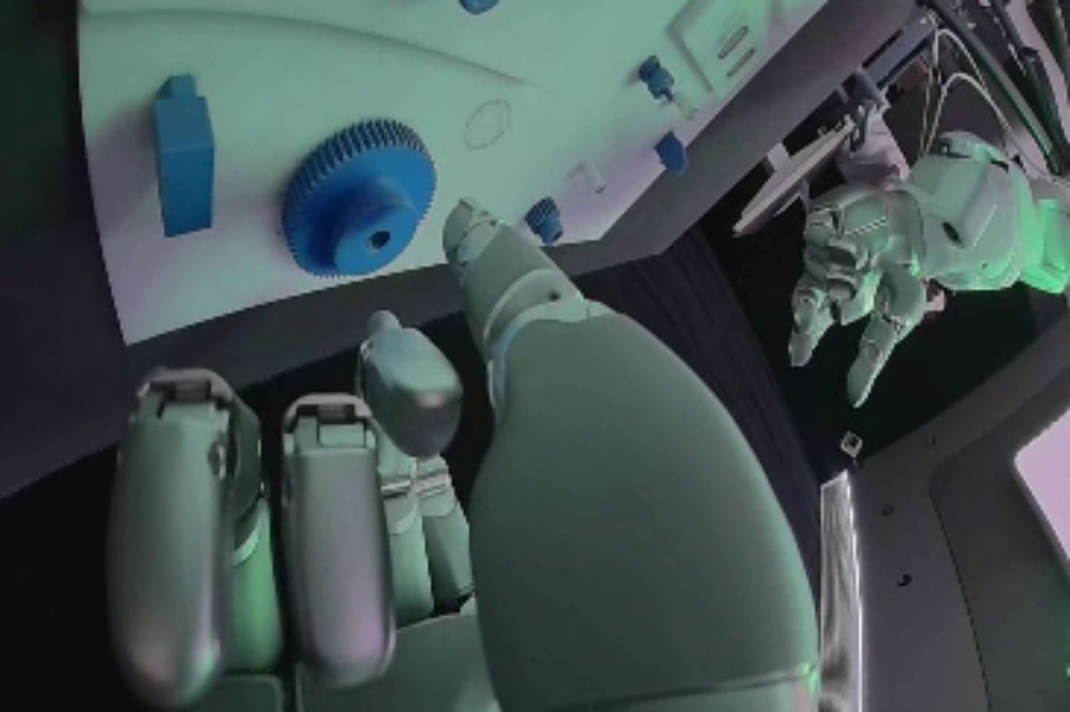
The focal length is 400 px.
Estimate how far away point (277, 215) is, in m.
0.131
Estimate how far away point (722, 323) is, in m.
2.020
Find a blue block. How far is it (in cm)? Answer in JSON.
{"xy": [183, 118], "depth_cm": 6.4}
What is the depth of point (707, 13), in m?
0.149
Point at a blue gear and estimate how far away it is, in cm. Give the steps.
Pixel: (353, 206)
Endpoints: (297, 262), (421, 137)
Span in pixels = √((421 − 297)² + (262 − 137)²) = 176 px
Actual span ≈ 5.9 cm
Distance from the camera = focal length × actual span / span in pixels = 400 × 5.9 / 176 = 13.4 cm
